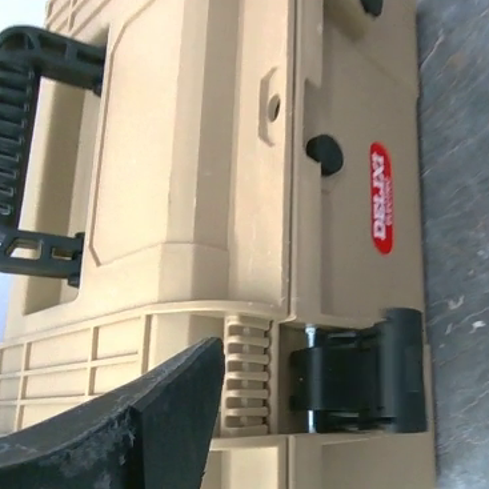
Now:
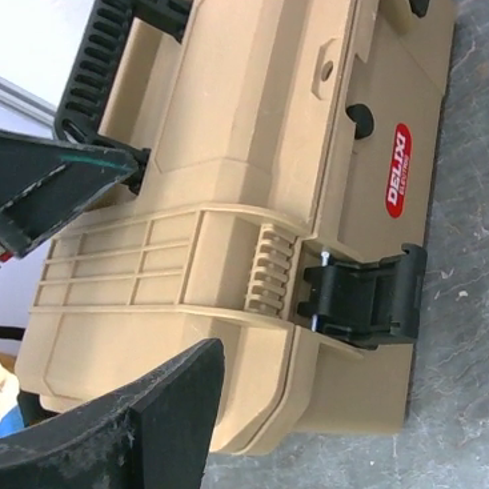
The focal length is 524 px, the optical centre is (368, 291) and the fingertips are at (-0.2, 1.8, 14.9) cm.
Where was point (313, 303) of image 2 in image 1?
[304, 396]
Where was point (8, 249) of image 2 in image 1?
out of view
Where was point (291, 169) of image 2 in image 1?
[250, 240]
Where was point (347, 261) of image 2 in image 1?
[339, 331]
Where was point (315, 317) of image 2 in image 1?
[310, 413]
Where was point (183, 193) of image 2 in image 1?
[125, 292]
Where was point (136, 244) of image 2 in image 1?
[83, 357]
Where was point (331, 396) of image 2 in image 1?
out of view
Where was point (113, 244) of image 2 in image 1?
[60, 357]
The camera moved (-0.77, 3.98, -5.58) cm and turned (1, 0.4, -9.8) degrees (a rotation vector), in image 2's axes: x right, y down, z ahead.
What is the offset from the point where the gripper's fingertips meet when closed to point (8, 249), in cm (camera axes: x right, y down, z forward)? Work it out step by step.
Match in image 1: out of view, so can't triangulate
Depth: about 26.2 cm
Right of the camera: about -18.2 cm
Down from the camera: about -2.1 cm
From the fingertips = (right, down, depth) - fingertips = (-18.2, -2.1, 26.2) - (-0.2, 1.8, 14.9) = (-18.0, -3.9, 11.3) cm
Between the fingers? no
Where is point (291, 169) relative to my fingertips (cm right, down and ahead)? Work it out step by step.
Match in image 1: (250, 240)
Lens distortion: small
Corrected for the turn = (250, 240) rotated by (-1, -0.4, 9.8) degrees = (256, 229)
Parallax in y = 229 - 169 = 60 px
Pixels from centre = 229 - 291 = -62 px
Depth = (focal length * move down - pixels from centre * move ahead) / parallax = (524 * 3.98 - (-62) * (-5.58)) / 60 = (2085.52 - 345.96) / 60 = 1739.56 / 60 = 29.0 cm
Right of the camera = (x - centre x) * depth / focal length = (291 - 368) * 29.0 / 524 = -4.3 cm
Down from the camera = (y - centre y) * depth / focal length = (169 - 291) * 29.0 / 524 = -6.8 cm
From the fingertips = (right, down, depth) - fingertips = (-4.3, -6.8, 29.0) - (-0.2, 1.8, 14.9) = (-4.1, -8.6, 14.1) cm
Between the fingers? no
